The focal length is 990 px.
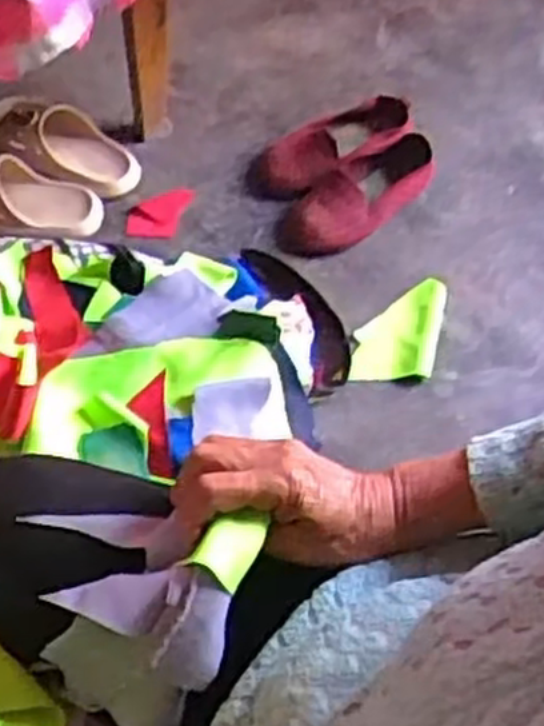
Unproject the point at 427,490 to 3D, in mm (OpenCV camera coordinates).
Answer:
(84, 69, 545)

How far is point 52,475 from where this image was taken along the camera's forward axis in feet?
1.956

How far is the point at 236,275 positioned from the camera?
3.621 feet

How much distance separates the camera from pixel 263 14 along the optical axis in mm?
1512

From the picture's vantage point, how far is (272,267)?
1182 millimetres

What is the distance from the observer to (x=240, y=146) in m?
1.329

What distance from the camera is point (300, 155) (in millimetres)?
1281

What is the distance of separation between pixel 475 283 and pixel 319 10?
0.498 meters

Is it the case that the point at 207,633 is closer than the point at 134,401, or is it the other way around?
the point at 207,633

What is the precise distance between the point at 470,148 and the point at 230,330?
19.30 inches

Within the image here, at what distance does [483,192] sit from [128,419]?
601mm

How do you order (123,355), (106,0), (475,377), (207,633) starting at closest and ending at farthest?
(207,633) < (106,0) < (123,355) < (475,377)

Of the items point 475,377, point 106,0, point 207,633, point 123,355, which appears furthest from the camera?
point 475,377

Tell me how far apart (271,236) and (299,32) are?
374mm

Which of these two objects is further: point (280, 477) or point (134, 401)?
point (134, 401)

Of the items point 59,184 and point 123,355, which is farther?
point 59,184

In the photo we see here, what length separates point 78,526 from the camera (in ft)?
1.833

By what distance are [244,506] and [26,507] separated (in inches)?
5.33

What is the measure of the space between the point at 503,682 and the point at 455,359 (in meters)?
0.877

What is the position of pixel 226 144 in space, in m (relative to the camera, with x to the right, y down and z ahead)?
(-0.062, -0.286, 1.325)

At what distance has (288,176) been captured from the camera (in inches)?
49.98

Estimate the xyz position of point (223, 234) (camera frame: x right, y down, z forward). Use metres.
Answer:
(-0.061, -0.159, 1.239)

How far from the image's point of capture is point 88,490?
585 mm
